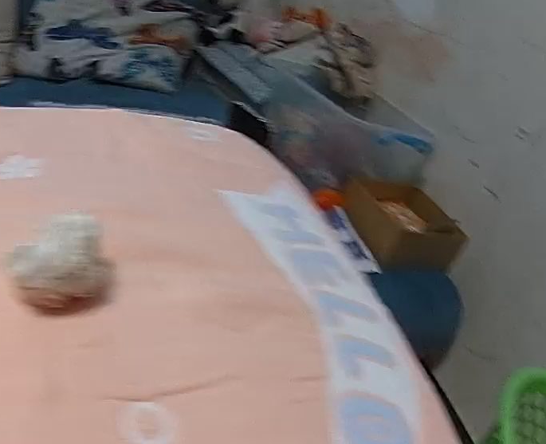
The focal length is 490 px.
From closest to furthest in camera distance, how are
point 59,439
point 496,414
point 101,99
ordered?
point 59,439, point 496,414, point 101,99

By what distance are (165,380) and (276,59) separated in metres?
1.351

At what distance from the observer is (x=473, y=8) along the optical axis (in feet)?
3.666

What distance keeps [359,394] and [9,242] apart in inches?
10.02

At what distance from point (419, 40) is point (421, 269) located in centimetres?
64.1

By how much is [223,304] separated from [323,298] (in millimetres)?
88

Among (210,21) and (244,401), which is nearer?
(244,401)

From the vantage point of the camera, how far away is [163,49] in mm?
1672

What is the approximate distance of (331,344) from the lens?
33.0 centimetres

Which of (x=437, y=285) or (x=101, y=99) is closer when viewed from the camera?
(x=437, y=285)

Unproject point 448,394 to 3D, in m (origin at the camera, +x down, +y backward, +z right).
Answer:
(0.402, -1.171, 0.476)

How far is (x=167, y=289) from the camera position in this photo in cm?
31.2

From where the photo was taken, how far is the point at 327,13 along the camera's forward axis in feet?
5.228

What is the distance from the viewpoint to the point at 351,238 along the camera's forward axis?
1094 mm

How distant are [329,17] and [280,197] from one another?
1.314 m

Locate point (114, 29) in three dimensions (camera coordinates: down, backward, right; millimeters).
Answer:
(-700, -1580, -491)

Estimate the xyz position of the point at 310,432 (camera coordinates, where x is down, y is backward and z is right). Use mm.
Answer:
(115, -259, 25)

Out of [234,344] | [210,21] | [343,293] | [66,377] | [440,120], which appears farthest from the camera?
[210,21]

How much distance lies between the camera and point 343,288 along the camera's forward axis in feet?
1.294

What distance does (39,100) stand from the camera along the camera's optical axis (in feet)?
4.301

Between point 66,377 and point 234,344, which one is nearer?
point 66,377

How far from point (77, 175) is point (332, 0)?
1436mm

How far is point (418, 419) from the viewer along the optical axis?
30.5cm
